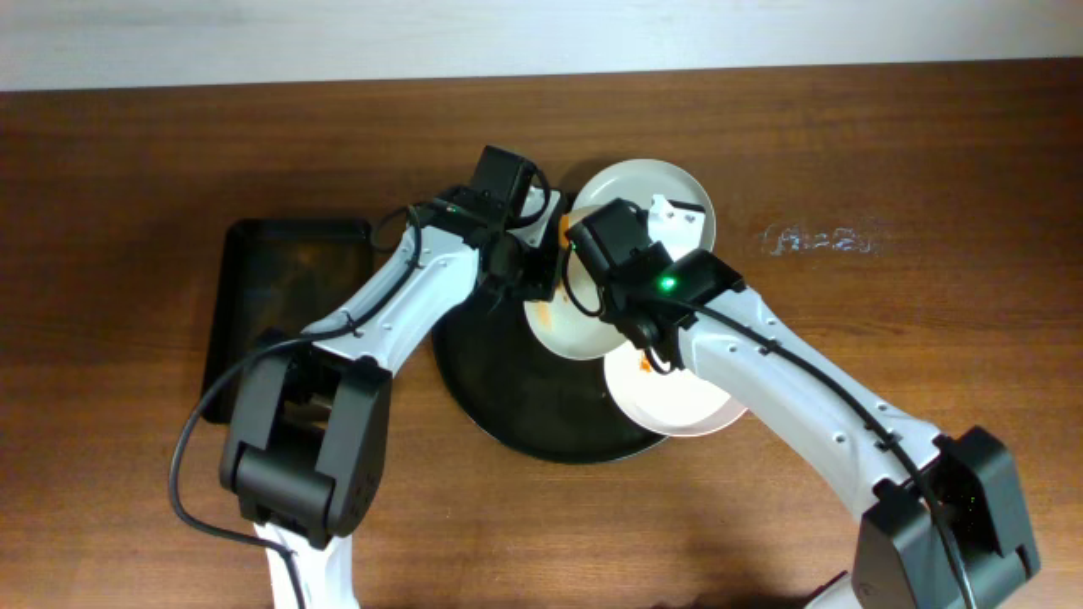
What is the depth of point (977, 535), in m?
0.463
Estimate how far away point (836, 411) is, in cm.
47.6
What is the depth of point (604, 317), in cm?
76.2
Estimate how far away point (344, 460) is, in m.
0.492
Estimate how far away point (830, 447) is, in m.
0.467
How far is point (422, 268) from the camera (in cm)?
60.0
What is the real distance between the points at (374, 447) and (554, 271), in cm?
35.2
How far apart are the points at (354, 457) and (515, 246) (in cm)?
34.2
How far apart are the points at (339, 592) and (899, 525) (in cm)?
44.0
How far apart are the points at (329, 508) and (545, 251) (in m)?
0.403
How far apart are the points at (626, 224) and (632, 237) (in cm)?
1.2
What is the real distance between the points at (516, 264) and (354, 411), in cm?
33.0
